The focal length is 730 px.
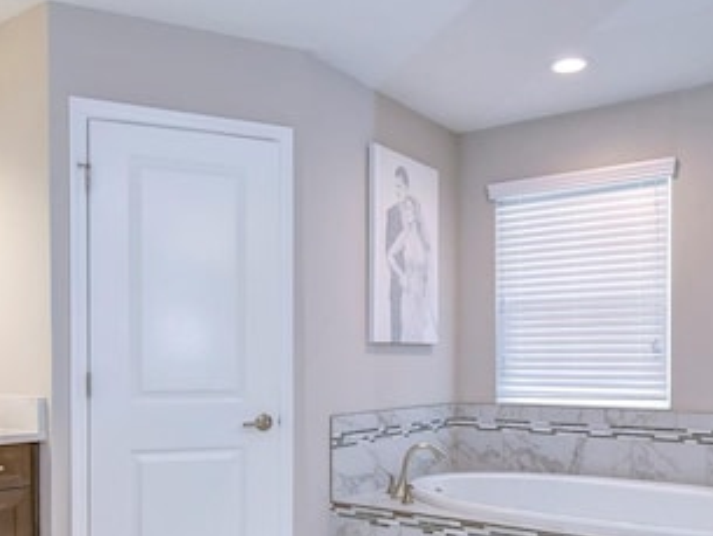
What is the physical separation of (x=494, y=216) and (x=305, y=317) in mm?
1466

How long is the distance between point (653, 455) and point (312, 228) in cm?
189

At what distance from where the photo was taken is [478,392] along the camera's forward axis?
391 cm

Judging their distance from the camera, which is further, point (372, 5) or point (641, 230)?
point (641, 230)

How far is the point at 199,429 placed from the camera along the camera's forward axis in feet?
8.89

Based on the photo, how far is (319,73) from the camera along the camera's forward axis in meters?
3.11

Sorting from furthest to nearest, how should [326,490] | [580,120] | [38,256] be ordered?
1. [580,120]
2. [326,490]
3. [38,256]

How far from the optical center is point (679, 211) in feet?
11.2

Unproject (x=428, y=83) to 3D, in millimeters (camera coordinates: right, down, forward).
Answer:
(326, -826, 3371)

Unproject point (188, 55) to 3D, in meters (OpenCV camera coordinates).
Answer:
(-0.63, -0.79, 2.80)

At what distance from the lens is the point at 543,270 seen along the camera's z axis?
377 centimetres

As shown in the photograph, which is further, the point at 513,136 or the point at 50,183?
the point at 513,136

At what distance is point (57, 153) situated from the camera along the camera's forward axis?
2.55 metres

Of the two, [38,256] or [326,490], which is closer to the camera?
[38,256]

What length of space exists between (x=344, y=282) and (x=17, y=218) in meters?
1.31

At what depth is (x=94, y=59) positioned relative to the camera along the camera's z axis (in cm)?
264

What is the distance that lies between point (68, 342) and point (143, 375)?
286mm

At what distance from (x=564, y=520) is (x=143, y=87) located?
2192 millimetres

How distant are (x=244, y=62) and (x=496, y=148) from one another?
5.28 feet

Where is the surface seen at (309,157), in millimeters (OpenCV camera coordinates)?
(-194, -445, 3040)

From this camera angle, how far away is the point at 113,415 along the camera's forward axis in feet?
8.43

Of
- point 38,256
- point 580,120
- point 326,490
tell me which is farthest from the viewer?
point 580,120

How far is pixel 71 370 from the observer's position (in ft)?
8.22
